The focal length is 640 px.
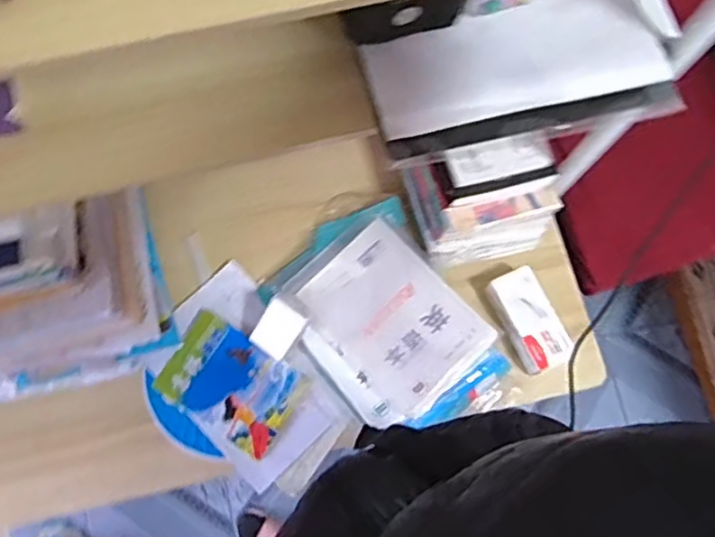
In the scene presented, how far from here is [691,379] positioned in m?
1.551

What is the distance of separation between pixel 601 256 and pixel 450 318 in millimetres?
301

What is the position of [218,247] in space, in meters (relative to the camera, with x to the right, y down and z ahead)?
(-0.242, -0.035, 1.102)

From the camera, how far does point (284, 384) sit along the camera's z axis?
0.987m

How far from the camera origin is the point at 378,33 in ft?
2.243

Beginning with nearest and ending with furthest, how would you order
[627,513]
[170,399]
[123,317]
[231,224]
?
[627,513], [123,317], [170,399], [231,224]

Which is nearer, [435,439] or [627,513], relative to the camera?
[627,513]

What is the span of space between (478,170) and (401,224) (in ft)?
0.504

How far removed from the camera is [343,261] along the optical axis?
100.8 cm

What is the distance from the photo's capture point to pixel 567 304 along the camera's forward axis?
109.4cm

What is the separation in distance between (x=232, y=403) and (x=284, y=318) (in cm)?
15.6

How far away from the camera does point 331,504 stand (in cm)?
50.3

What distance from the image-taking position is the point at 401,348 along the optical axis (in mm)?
992

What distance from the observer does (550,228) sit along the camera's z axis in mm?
1097

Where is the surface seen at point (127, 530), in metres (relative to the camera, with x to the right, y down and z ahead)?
(-0.499, 0.568, 1.354)

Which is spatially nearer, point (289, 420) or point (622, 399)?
point (289, 420)

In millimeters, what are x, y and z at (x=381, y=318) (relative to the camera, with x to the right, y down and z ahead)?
(36, 78, 1003)

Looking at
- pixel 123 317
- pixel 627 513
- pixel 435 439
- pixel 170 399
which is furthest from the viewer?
pixel 170 399

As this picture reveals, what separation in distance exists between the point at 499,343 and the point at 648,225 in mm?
317

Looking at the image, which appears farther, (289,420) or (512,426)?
(289,420)

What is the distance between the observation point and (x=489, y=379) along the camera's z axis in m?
1.027

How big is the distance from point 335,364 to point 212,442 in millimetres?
222

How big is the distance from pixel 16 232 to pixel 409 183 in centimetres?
58.0
